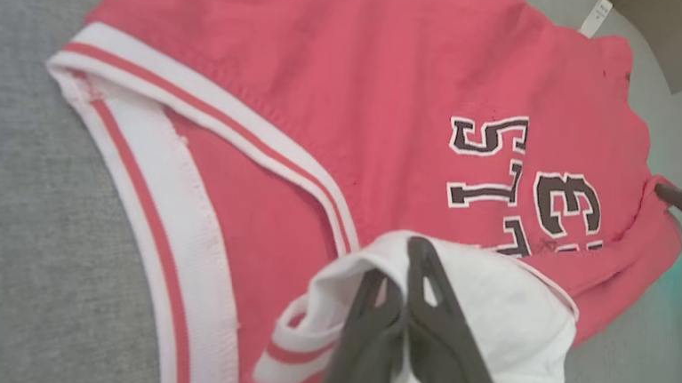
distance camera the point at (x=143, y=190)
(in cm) 13.6 cm.
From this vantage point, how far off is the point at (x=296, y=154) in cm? 16.6 cm.
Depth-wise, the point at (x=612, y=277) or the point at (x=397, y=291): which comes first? The point at (x=397, y=291).
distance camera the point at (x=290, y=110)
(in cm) 17.1 cm.
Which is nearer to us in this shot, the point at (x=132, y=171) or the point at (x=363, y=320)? The point at (x=363, y=320).
